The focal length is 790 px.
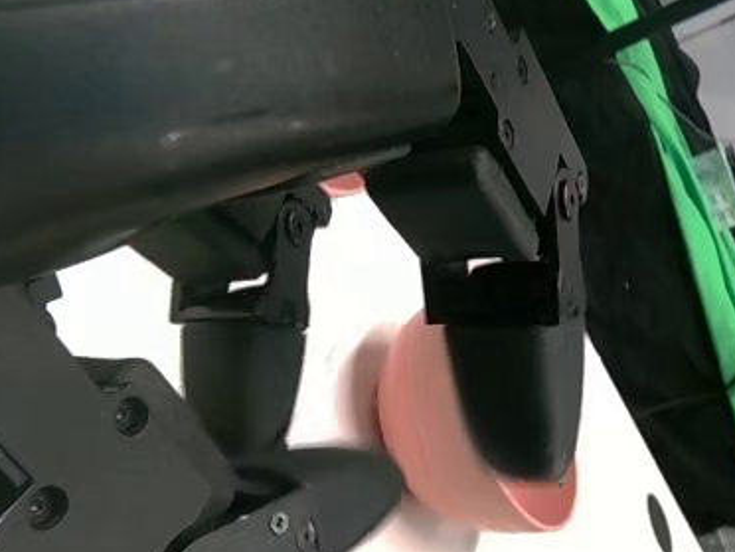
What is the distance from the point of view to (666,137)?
0.954 m

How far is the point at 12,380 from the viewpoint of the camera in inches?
3.08

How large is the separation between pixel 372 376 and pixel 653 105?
716 mm

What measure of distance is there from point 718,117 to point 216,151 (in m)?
2.207

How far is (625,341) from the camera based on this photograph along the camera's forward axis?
1.030 m

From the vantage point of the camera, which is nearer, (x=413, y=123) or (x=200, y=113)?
(x=200, y=113)

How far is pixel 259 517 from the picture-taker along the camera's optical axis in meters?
0.105

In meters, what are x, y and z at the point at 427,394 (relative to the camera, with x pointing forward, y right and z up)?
(0.308, 0.024, -0.047)

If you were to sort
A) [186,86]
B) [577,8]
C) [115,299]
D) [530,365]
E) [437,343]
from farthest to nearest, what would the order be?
[577,8] > [437,343] > [115,299] > [530,365] > [186,86]

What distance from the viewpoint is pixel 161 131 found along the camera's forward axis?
68mm

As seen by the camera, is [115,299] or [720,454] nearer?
[115,299]

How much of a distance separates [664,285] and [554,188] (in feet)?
3.013

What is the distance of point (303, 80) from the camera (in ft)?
0.261

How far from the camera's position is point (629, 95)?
35.49 inches

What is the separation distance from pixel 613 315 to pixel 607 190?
17.5 centimetres

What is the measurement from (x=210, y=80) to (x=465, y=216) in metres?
0.067

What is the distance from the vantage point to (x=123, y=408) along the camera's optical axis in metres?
0.092

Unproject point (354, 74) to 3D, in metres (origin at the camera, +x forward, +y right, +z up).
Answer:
(0.085, -0.001, 0.021)

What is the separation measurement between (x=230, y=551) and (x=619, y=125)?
2.961 feet

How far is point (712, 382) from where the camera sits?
40.50 inches

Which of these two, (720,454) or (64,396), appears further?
(720,454)

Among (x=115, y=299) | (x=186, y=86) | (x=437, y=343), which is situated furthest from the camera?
(x=437, y=343)

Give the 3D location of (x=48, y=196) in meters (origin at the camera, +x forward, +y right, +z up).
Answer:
(0.064, -0.024, 0.006)
